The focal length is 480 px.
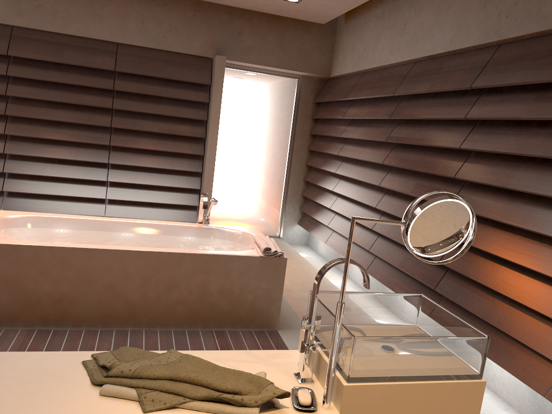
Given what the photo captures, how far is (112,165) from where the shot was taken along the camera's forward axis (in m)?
5.09

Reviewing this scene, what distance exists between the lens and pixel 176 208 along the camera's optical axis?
533 centimetres

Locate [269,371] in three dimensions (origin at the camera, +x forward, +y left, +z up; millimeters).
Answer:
(1376, 19, -474)

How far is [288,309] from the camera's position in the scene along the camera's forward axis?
3.58 metres

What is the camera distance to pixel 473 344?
1.28 meters

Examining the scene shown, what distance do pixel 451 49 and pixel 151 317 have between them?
106 inches

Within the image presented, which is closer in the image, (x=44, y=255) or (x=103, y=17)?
(x=44, y=255)

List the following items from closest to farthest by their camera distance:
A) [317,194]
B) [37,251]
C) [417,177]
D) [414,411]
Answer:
1. [414,411]
2. [37,251]
3. [417,177]
4. [317,194]

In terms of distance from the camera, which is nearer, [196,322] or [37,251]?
[37,251]

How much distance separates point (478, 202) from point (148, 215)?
11.5 feet

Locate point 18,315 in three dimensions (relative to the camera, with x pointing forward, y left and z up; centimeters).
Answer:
(273, 148, -62)

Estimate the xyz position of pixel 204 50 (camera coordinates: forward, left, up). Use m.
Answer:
(5.11, 0.77, 1.67)

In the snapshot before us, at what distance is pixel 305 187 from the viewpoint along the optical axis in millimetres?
5961

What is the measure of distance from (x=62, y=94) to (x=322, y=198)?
291cm

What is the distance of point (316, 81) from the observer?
18.9 feet

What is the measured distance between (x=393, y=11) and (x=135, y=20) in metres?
2.57

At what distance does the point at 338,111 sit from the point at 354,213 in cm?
123

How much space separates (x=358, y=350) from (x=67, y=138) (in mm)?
4463

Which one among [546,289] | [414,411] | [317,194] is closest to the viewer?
[414,411]

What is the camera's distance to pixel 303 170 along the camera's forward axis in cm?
591

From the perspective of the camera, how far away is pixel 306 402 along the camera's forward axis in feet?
3.98

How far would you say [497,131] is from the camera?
9.26 feet

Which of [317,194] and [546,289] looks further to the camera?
[317,194]
